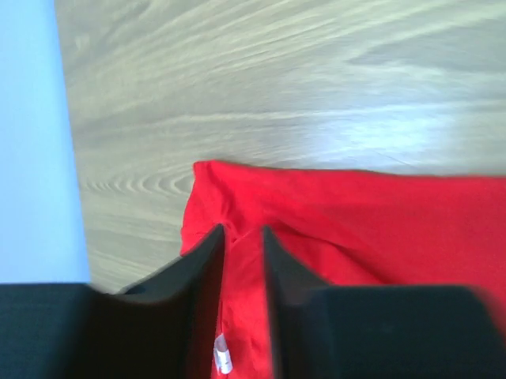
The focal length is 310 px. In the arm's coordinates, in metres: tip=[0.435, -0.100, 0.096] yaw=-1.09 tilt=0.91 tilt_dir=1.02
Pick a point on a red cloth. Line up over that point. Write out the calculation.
Red cloth: pixel (362, 228)
Spot straight below the gripper: (302, 210)
Error right in the image ≈ 0.039 m
Error up in the image ≈ -0.008 m
Image right, in the arm's axes = (cos(yaw), sin(yaw)) = (cos(-1.09), sin(-1.09)) = (0.462, -0.887)
Image up, in the arm's axes = (-sin(yaw), cos(yaw)) = (0.887, 0.462)
Move = error right * image right + error up * image up = 0.039 * (0.462, -0.887) + (-0.008) * (0.887, 0.462) = (0.011, -0.038) m
New position = tip + move = (0.435, -0.100) + (0.011, -0.038) = (0.446, -0.138) m
Length of the move = sqrt(0.011^2 + (-0.038)^2) = 0.040 m
Lined up before moving (within 0.02 m)? 0.040 >= 0.02, so no
